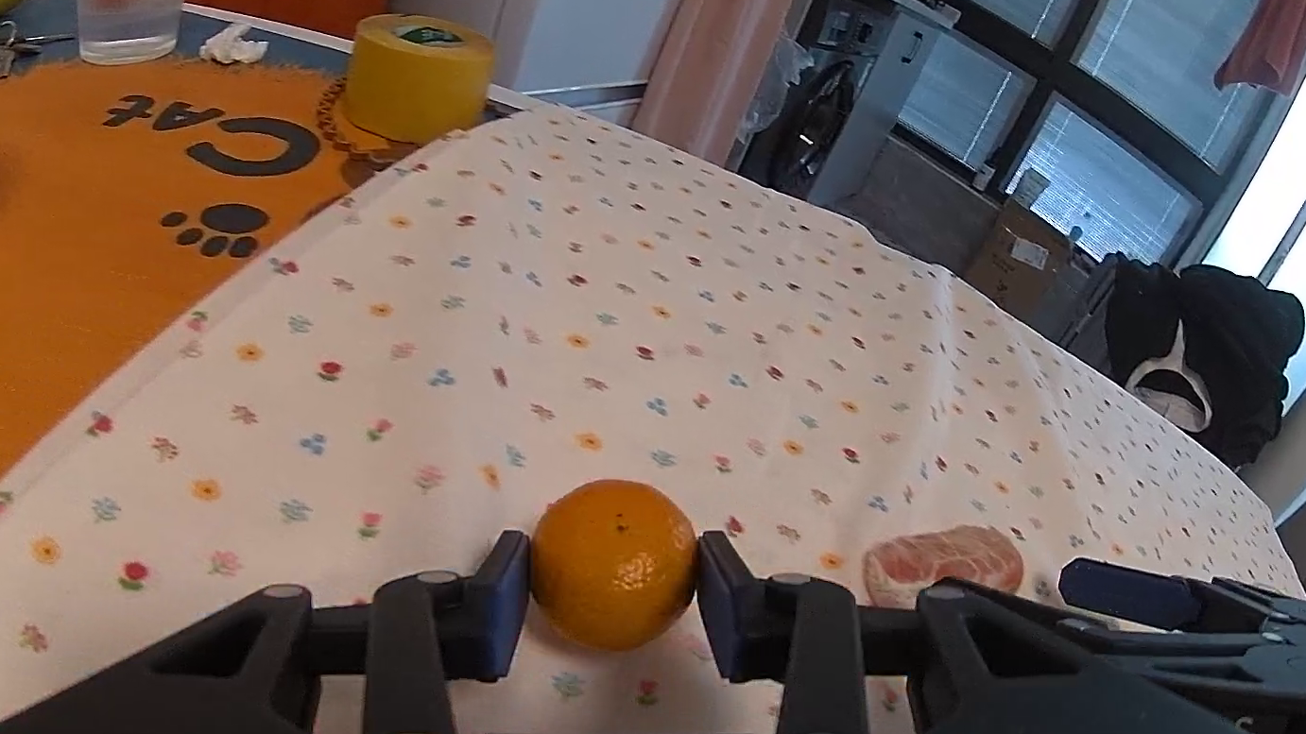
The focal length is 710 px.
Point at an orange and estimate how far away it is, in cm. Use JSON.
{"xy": [610, 557], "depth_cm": 13.5}
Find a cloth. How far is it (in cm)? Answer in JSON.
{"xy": [553, 301], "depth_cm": 26.9}
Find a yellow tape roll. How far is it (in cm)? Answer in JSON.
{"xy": [416, 79], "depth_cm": 32.2}
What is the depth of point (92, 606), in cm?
12.1
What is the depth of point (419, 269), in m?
0.239
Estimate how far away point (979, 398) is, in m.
0.337
